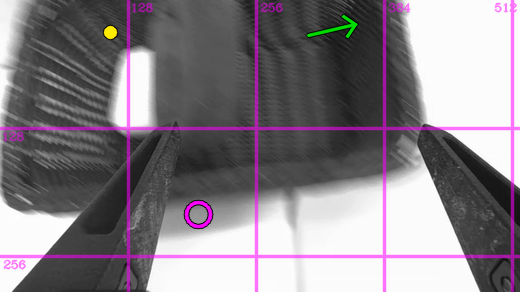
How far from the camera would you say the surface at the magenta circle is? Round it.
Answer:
About 12 inches.
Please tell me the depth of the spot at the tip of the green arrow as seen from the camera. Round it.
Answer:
About 11 inches.
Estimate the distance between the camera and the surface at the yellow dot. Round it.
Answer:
About 13 inches.
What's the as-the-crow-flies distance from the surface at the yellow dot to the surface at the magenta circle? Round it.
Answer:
About 8 inches.
